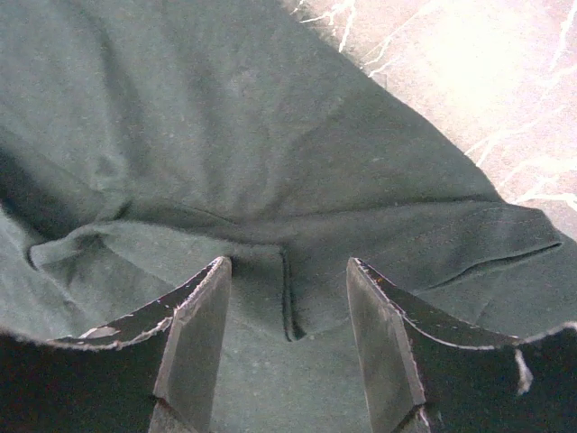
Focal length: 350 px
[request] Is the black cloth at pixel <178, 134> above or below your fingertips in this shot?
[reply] above
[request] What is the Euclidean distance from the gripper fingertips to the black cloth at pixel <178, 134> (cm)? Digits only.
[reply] 7.8
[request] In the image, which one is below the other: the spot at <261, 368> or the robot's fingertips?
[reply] the spot at <261, 368>
